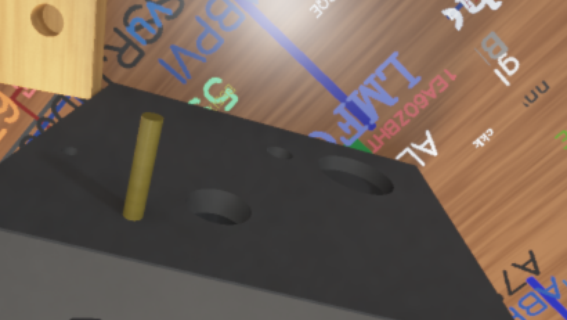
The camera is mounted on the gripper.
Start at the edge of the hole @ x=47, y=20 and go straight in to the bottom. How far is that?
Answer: 1.2 cm
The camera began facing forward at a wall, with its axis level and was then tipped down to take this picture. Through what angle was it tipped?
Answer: 67°
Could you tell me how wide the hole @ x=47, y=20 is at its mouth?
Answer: 1.5 cm
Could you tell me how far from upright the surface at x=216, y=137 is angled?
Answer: 0°
